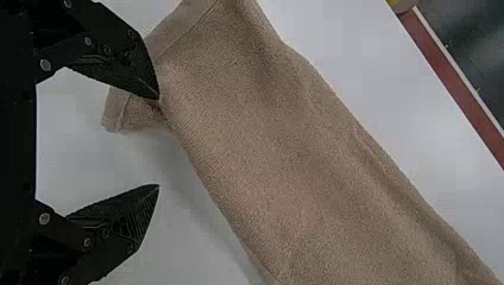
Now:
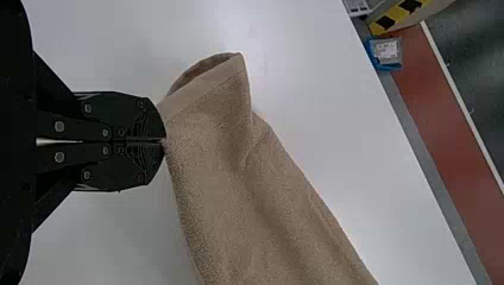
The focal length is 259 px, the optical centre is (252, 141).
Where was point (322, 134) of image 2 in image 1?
[353, 70]
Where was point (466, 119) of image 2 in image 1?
[475, 98]
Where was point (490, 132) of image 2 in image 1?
[502, 110]
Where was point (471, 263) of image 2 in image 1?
out of view
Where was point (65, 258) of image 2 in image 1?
[89, 188]
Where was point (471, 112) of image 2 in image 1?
[478, 90]
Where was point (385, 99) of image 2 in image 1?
[410, 40]
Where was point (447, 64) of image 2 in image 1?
[446, 46]
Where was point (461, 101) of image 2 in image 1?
[467, 82]
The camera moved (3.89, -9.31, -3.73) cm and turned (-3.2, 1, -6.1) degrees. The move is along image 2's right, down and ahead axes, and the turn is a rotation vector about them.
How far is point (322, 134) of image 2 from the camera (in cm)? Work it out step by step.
Same point in image 1: (353, 70)
Lens distortion: small
With the camera's turn undone = (353, 70) rotated by (3.2, -1, 6.1) degrees = (357, 66)
Disparity in y = 66 - 134 = -68 px
Pixels from centre = 66 - 141 = -75 px
Depth = (focal length × move down - pixels from centre × move ahead) / disparity = (259 × (-9.31) - (-75) × (-3.73)) / (-68) = (-2411.29 - 279.75) / (-68) = -2691.04 / (-68) = 39.6 cm
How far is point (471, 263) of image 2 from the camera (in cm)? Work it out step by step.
Same point in image 1: out of view, so can't triangulate
Estimated depth ≈ 193.0 cm
